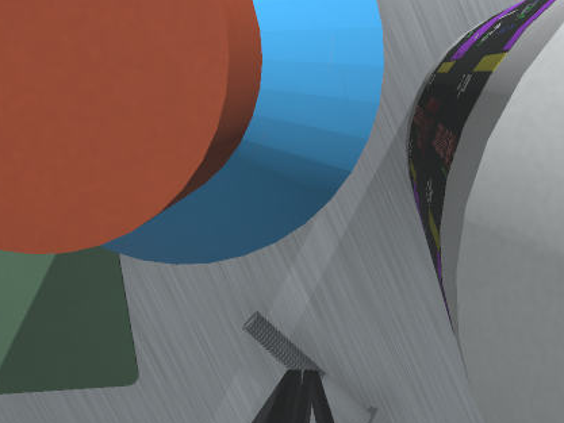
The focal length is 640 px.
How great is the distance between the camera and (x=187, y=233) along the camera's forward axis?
7.2 centimetres

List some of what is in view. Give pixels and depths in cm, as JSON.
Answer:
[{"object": "bolt", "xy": [338, 397], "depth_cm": 16.0}, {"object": "bottle", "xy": [103, 54], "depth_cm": 4.6}]

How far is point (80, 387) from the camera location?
0.177 m

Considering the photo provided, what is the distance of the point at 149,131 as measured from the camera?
47 millimetres

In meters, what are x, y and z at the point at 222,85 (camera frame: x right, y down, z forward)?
(-0.004, -0.009, 0.045)

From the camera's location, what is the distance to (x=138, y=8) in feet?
0.147

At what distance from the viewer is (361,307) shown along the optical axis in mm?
162

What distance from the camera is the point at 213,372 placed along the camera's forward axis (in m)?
0.172

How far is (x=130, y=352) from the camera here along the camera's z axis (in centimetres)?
17.3

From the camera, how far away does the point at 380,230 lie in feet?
0.515

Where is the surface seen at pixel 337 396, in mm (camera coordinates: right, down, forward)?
(14, 46, 160)
